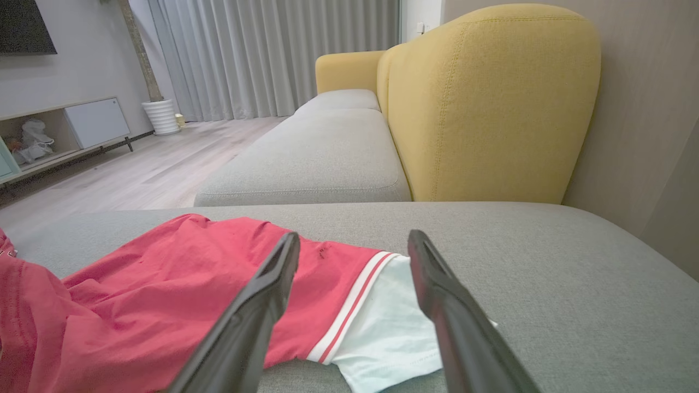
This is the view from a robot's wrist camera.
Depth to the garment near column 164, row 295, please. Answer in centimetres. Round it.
The camera is 26 cm from the garment near column 164, row 295.
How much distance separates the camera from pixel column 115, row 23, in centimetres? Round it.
It's 262 cm away.
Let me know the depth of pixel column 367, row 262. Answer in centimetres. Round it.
About 26 cm from the camera.
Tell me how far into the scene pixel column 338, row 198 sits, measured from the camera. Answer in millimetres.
Pixel column 338, row 198 sits about 640 mm away.
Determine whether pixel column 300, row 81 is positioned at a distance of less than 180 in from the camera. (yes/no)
Yes
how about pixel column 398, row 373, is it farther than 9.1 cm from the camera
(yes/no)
Yes
